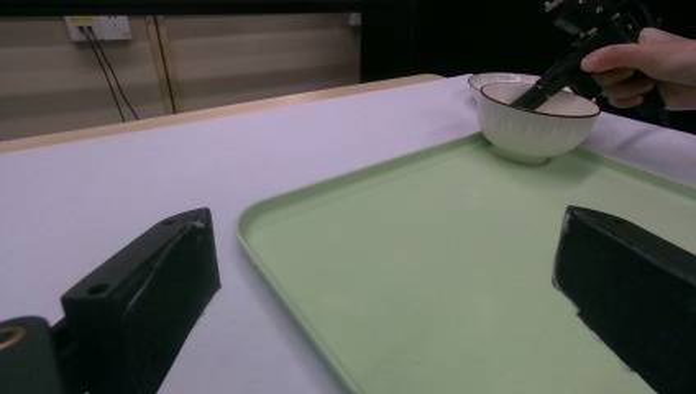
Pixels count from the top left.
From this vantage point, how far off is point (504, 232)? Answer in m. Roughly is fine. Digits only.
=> 0.28
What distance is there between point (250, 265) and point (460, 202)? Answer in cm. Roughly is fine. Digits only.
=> 18
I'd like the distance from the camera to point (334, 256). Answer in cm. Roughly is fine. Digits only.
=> 24
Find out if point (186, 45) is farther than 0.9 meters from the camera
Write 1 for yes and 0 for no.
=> 1
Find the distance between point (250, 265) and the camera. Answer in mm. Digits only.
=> 235
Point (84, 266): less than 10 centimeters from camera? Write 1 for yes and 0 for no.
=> 0
